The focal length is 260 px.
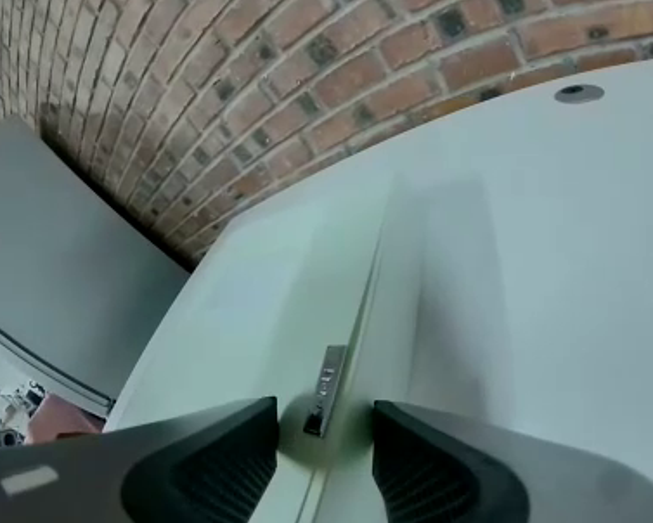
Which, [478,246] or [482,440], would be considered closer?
[482,440]

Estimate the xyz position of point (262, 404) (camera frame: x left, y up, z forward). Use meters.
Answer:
(0.025, -0.054, 0.090)

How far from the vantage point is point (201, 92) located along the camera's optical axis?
43.2 cm

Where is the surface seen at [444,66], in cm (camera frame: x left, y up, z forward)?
(-16.3, 27.6, 30.5)

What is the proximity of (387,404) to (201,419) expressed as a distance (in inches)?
2.60

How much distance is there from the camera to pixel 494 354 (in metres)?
0.12

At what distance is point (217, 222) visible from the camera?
735mm

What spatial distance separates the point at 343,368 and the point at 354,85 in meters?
0.41

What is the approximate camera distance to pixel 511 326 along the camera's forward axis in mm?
125

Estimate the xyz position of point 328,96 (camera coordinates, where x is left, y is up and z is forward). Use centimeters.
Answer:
(-0.2, 26.9, 38.9)

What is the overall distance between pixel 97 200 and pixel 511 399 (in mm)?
1041

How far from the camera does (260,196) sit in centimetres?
60.6

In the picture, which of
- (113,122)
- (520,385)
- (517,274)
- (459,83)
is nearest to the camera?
(520,385)

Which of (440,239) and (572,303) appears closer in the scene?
(572,303)

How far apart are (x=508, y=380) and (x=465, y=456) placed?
0.275 ft

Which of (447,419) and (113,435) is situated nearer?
(113,435)

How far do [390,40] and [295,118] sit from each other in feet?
0.67

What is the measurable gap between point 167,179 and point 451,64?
0.70 metres

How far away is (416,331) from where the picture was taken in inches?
6.33

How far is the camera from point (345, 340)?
0.11 metres

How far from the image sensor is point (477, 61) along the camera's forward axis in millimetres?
283

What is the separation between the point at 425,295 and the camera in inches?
6.91

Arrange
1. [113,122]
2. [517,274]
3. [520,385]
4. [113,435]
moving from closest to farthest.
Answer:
1. [113,435]
2. [520,385]
3. [517,274]
4. [113,122]
